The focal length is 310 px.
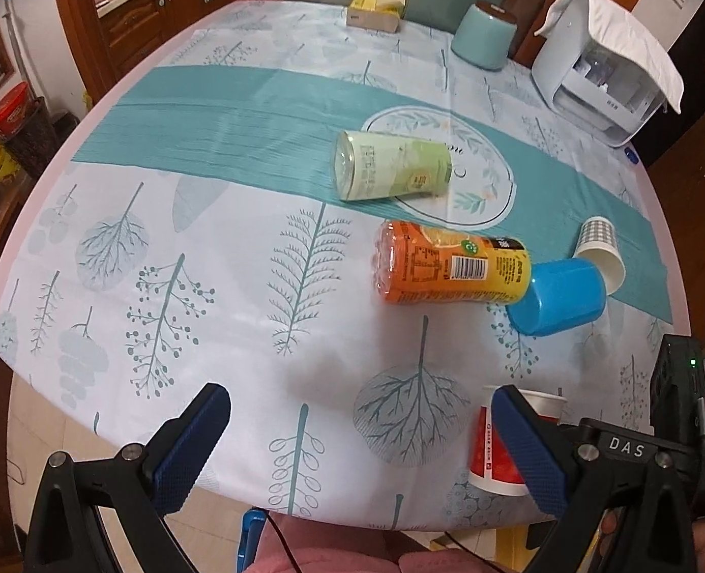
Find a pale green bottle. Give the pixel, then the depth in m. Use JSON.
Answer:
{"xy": [393, 170], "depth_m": 0.266}

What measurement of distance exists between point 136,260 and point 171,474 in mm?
261

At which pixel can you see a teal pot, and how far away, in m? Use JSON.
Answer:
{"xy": [482, 35], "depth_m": 0.425}

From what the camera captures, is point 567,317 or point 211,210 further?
point 211,210

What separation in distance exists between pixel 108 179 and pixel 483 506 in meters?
0.543

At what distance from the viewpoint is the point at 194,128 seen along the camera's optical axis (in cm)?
32.3

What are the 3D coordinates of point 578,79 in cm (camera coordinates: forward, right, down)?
(38.0, 42.6, -40.0)

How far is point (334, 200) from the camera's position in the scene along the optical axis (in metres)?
0.309

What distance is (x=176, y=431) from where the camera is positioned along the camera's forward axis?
0.078 m

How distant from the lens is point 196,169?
0.301 meters

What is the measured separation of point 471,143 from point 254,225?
1.008 ft

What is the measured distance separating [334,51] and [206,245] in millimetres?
414

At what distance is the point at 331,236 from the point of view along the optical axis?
0.958ft

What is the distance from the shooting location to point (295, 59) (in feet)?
1.328

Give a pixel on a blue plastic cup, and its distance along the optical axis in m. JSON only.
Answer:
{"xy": [556, 295], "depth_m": 0.243}

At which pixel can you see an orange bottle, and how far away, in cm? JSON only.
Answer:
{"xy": [446, 267], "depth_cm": 23.0}

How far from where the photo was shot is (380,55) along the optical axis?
443 millimetres

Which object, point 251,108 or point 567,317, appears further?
point 251,108

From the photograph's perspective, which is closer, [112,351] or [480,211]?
[112,351]

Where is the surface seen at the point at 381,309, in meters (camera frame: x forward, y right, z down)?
(0.274, 0.026, 0.020)

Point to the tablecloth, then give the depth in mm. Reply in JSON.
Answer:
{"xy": [217, 254], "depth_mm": 270}

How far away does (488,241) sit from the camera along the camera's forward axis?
0.812 feet

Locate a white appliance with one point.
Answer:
(604, 71)
